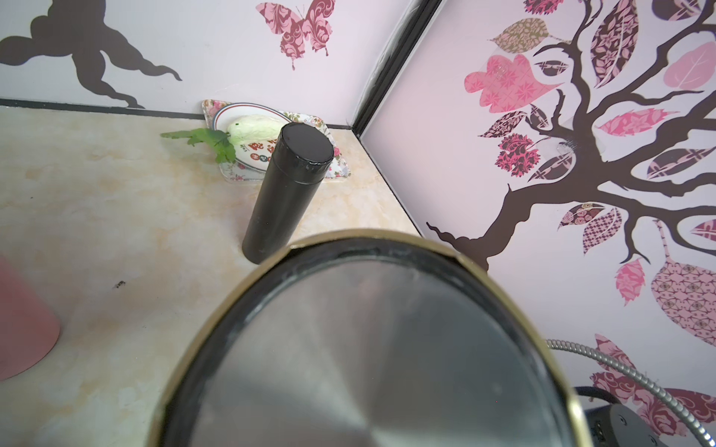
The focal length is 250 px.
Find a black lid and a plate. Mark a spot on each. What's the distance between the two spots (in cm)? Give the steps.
Black lid: pixel (302, 157), depth ≈ 26.0 cm
Plate: pixel (254, 152), depth ≈ 51.9 cm
Difference in the image plane ≈ 17.2 cm
Depth difference = 51.9 - 26.0 = 25.9 cm
Total distance = √(difference in the image plane² + depth difference²) = √(17.2² + 25.9²) = 31.1 cm
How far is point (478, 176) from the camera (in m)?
0.617
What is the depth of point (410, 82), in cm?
71.0
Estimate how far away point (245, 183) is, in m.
0.477
